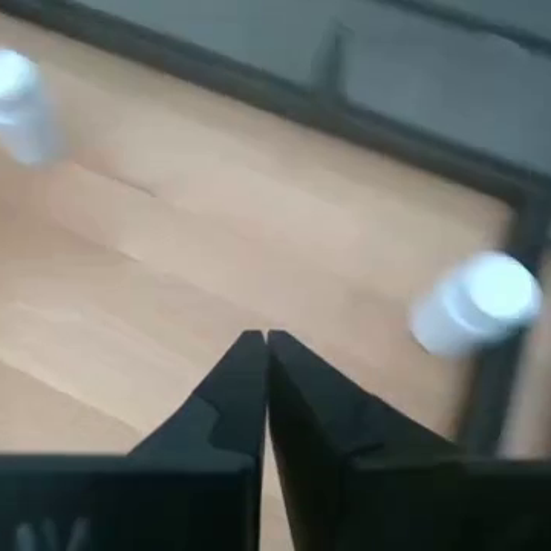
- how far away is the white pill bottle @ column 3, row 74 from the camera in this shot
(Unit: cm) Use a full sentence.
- The distance from the camera to the white pill bottle @ column 3, row 74 is 29.5 centimetres.
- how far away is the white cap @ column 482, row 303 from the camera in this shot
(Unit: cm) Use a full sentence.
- The distance from the camera to the white cap @ column 482, row 303 is 24.6 centimetres.
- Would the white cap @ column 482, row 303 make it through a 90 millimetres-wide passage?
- yes
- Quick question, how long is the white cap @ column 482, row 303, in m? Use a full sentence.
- The object referred to as the white cap @ column 482, row 303 is roughly 0.076 metres long.
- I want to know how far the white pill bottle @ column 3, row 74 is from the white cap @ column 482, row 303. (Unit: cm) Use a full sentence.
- The segment joining the white pill bottle @ column 3, row 74 and the white cap @ column 482, row 303 has a length of 29.6 centimetres.
